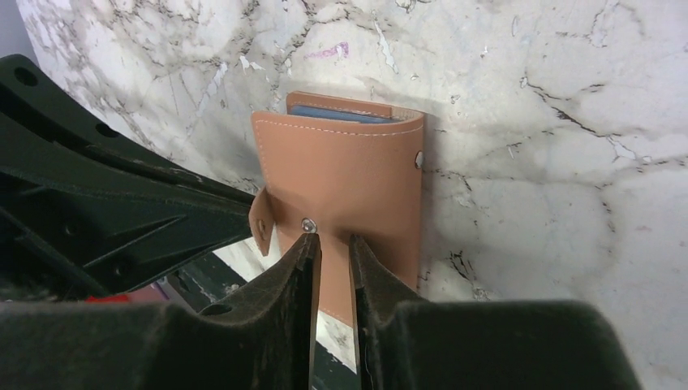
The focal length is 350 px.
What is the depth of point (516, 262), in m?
0.126
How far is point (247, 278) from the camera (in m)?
0.285
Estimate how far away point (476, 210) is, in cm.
12.9
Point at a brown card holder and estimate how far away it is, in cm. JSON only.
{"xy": [340, 166], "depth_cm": 13.4}
